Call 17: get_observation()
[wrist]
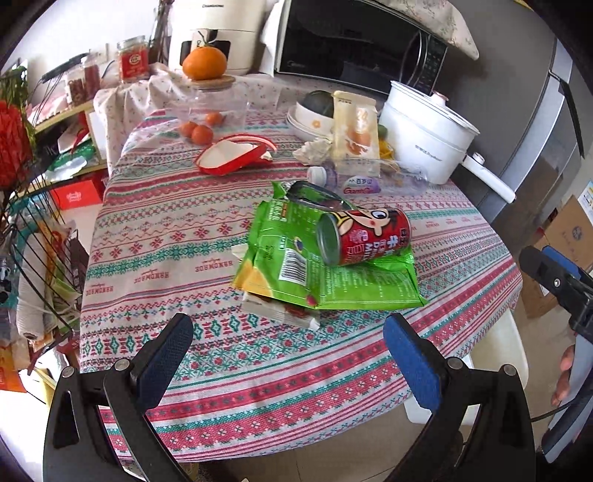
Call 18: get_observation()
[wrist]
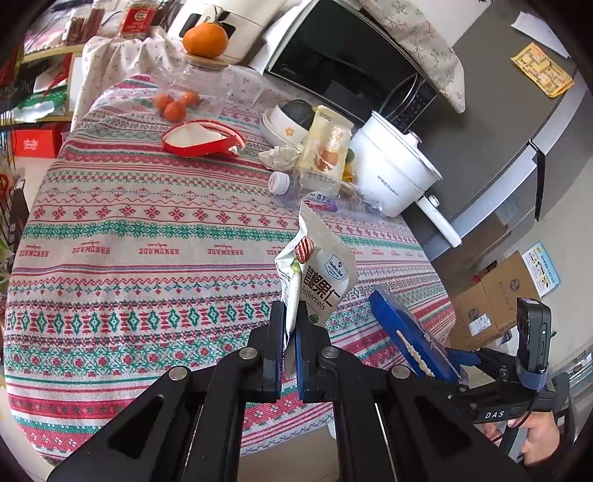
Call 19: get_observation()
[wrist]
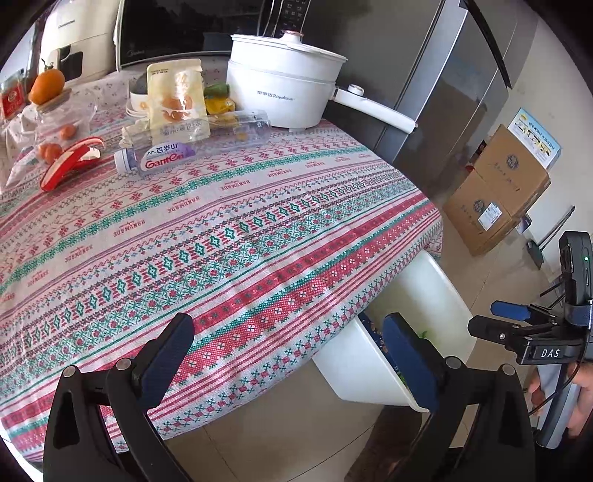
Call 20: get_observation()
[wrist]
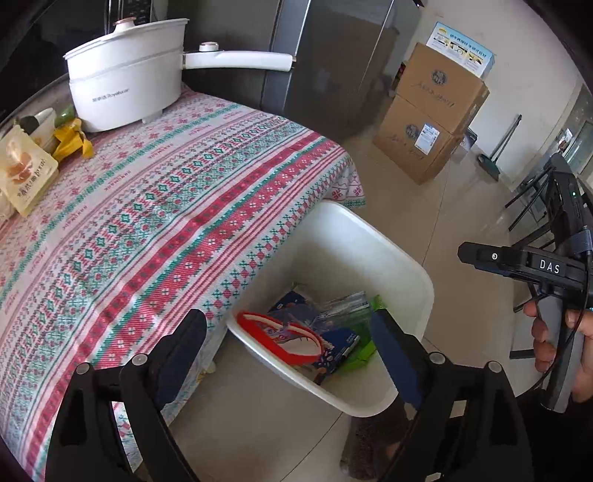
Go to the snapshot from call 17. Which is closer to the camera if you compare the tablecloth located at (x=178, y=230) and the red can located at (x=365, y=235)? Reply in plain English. Looking at the tablecloth located at (x=178, y=230) and the red can located at (x=365, y=235), what sits nearer the lens is the red can.
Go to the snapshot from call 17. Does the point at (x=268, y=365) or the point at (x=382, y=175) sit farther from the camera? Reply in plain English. Of the point at (x=268, y=365) and the point at (x=382, y=175), the one sitting further away is the point at (x=382, y=175).
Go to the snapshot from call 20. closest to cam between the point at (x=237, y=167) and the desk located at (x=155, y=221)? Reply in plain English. From the camera's viewpoint, the closer of the point at (x=237, y=167) and the desk located at (x=155, y=221) is the desk located at (x=155, y=221).
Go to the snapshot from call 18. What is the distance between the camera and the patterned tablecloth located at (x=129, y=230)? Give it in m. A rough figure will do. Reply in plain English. The patterned tablecloth located at (x=129, y=230) has a depth from the camera of 0.18 m.
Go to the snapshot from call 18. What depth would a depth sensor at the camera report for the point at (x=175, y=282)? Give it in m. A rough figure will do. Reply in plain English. The z-distance from the camera to the point at (x=175, y=282) is 0.19 m.
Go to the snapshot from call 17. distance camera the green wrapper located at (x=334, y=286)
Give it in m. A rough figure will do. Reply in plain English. From the look of it, the green wrapper located at (x=334, y=286) is 0.21 m from the camera.
